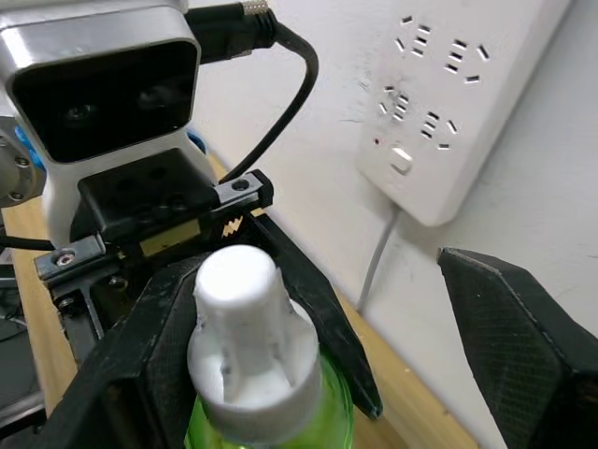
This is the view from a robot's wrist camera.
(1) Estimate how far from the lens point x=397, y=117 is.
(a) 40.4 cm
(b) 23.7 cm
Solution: (b)
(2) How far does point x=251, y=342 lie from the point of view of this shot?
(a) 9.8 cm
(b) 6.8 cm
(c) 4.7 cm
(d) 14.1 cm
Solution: (b)
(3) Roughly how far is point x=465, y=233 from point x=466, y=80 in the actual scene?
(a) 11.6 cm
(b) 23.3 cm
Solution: (a)
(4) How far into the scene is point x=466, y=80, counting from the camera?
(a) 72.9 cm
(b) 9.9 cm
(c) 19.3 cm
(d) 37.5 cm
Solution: (c)
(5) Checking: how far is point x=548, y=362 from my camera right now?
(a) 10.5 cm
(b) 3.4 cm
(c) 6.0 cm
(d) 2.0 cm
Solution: (c)
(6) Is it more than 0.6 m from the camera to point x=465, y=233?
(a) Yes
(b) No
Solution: (b)
